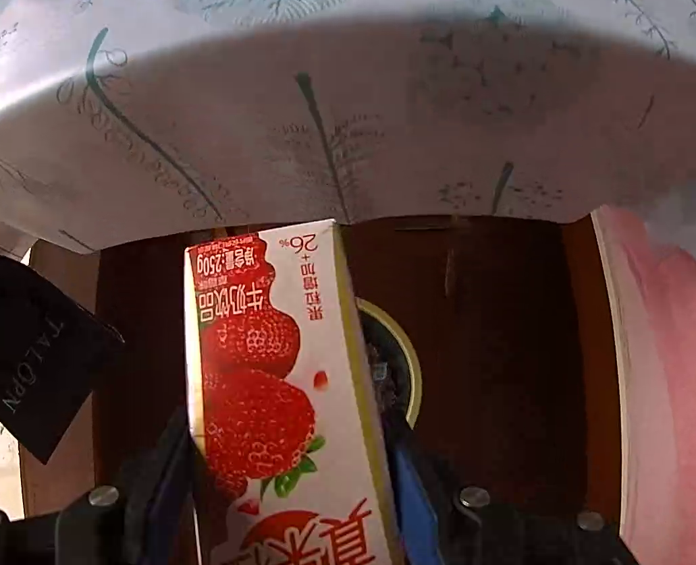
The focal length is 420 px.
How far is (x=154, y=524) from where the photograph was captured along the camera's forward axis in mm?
66

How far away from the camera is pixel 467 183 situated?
0.23m

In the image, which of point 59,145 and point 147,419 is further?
point 147,419

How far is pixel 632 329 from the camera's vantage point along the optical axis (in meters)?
0.41

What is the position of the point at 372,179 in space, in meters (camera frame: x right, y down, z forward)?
(0.015, -0.058, 0.228)

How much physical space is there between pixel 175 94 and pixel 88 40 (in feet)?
0.20

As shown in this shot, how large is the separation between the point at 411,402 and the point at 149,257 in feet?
2.12

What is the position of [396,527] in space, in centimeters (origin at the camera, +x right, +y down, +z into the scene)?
(1.4, 5.9, 8.7)

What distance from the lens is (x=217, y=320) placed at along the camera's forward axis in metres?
0.11

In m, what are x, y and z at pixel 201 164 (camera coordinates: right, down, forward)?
(-0.075, -0.064, 0.202)

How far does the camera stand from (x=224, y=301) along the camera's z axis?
11.5 cm

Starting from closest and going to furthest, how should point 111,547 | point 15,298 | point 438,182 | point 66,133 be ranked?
point 111,547 → point 15,298 → point 66,133 → point 438,182

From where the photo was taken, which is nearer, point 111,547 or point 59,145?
point 111,547

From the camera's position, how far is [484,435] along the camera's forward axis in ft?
2.26

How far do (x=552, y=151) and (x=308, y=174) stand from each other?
13.4 cm

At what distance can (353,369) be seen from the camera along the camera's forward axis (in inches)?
4.15

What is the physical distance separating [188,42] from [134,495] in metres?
0.15

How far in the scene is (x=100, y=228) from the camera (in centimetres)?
26.2

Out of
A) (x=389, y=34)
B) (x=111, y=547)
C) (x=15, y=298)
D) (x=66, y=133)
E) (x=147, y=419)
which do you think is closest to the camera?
(x=111, y=547)

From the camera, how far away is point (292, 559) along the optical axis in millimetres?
81

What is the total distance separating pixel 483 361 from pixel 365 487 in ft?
2.25

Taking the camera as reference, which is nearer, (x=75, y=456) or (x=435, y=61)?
(x=435, y=61)
